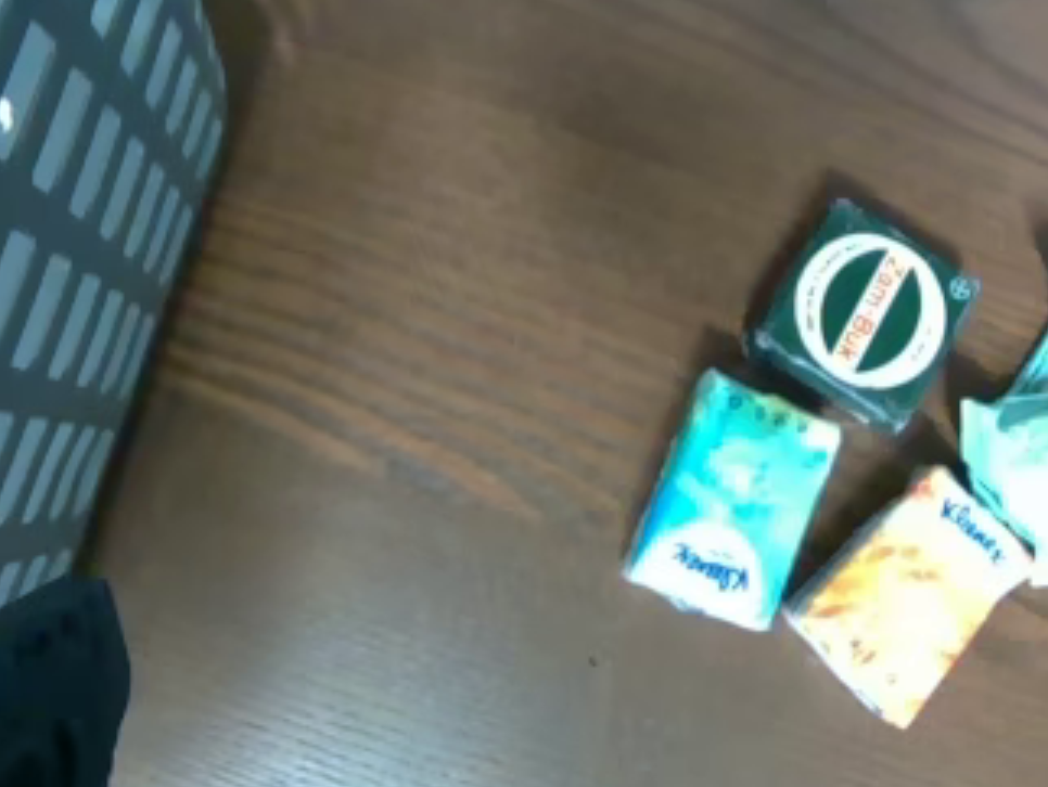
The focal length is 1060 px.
- Considering the gripper fingers open to 0.06 m, is the yellow snack bag at <896, 603> narrow enough to fit between them?
- yep
- what sideways direction should the yellow snack bag at <896, 603> move in to be centred in the image horizontally?
- left
